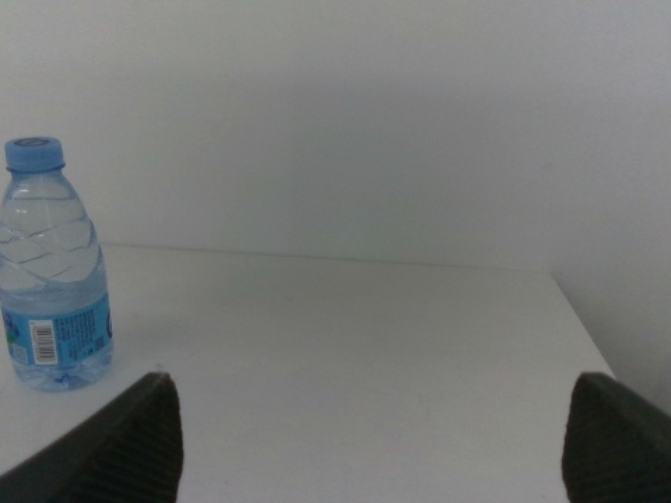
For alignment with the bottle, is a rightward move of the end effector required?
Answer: No.
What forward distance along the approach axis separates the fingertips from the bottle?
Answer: About 26.4 centimetres.
